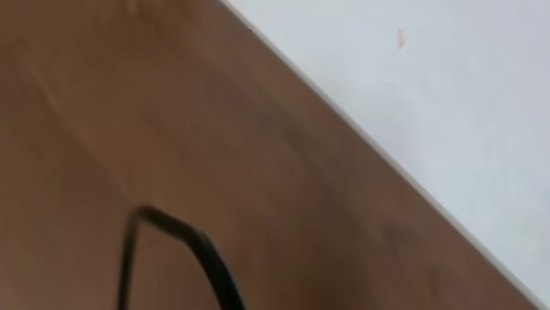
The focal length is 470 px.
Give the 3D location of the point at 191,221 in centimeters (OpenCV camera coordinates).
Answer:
(-10.5, 8.4, 58.1)

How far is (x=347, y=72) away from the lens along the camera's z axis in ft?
2.39

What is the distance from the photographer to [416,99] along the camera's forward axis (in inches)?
26.38

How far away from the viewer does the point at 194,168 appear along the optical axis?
62.6 cm

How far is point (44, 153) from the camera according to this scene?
0.57 metres

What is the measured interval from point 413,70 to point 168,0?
0.41 meters

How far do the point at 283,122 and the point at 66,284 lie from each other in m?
0.38

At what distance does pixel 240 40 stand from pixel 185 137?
227 millimetres

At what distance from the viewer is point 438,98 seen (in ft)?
2.12

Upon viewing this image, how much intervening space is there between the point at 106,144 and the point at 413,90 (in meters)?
0.42

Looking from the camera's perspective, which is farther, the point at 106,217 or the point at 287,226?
the point at 287,226

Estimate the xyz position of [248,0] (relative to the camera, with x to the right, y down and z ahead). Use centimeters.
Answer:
(-4.6, -25.1, 80.0)

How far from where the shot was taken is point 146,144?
62.3cm

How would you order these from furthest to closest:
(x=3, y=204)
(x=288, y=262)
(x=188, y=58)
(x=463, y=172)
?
1. (x=188, y=58)
2. (x=463, y=172)
3. (x=288, y=262)
4. (x=3, y=204)

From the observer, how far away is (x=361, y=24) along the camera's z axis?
2.220ft

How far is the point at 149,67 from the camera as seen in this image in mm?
699

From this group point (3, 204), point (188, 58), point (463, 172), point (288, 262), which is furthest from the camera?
point (188, 58)

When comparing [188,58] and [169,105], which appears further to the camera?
[188,58]

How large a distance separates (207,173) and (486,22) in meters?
0.38

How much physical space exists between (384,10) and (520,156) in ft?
0.83

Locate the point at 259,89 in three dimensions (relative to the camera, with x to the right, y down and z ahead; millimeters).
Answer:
(-25, -100, 744)

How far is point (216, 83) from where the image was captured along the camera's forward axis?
72.2 centimetres

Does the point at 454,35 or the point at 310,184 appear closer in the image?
the point at 454,35
